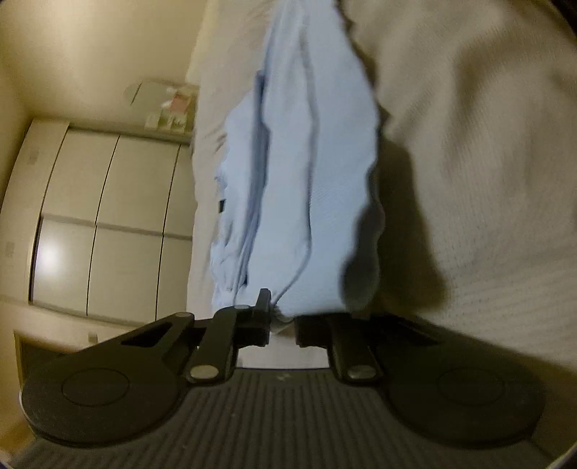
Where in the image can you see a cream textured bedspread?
(469, 144)

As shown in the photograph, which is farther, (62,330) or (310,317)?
(62,330)

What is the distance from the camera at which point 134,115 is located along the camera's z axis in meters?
1.952

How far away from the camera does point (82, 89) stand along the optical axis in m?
1.515

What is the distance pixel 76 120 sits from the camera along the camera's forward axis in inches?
72.47

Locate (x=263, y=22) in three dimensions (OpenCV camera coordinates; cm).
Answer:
(-5.0, -46.5, 44.0)

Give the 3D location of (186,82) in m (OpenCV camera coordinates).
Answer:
(-0.719, -1.134, 1.618)

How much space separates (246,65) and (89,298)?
2111mm

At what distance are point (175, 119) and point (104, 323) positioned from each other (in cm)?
179.3

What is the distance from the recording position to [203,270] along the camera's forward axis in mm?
610

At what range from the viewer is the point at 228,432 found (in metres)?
0.043

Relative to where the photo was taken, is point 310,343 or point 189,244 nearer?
point 310,343

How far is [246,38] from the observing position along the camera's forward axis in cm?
49.3

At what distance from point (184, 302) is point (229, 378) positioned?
216.7cm

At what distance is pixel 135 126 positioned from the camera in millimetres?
2069

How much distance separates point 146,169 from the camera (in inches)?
83.17

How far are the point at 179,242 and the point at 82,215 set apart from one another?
933 mm

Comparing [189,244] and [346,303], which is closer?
[346,303]
